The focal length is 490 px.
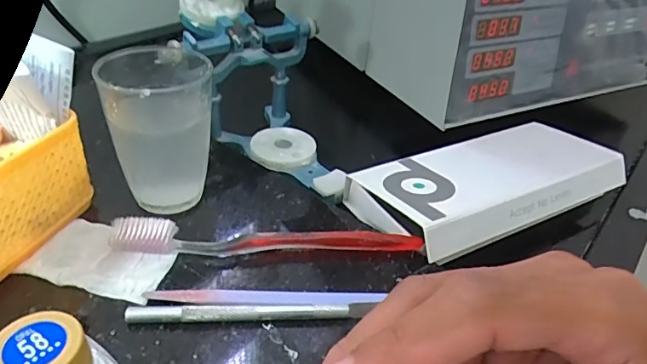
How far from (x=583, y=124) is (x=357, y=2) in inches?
11.62

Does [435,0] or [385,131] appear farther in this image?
[385,131]

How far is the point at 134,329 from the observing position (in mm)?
253

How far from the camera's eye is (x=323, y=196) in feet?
1.230

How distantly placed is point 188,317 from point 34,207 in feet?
0.366

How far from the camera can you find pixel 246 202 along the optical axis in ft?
1.138

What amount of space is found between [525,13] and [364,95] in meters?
0.177

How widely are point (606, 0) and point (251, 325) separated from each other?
0.465 metres

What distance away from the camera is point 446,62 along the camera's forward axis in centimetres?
44.4

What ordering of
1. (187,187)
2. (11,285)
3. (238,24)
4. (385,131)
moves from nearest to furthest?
1. (11,285)
2. (187,187)
3. (238,24)
4. (385,131)

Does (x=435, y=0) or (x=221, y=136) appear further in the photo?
(x=221, y=136)

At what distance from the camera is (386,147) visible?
0.514m

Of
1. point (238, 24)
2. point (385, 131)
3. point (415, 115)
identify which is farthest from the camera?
point (385, 131)

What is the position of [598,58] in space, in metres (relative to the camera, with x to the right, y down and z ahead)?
(0.286, -0.129, 0.515)

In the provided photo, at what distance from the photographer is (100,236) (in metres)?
0.302

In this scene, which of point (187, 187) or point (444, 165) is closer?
point (187, 187)

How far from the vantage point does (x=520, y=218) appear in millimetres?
348

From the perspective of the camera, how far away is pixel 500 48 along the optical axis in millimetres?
438

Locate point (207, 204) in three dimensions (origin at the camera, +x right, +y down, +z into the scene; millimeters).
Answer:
(-80, 16, 341)

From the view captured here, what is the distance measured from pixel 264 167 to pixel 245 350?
176mm

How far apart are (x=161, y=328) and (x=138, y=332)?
1.1cm

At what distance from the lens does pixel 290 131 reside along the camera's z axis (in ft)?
1.428

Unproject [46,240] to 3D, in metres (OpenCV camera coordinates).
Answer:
(-0.165, 0.035, 0.294)
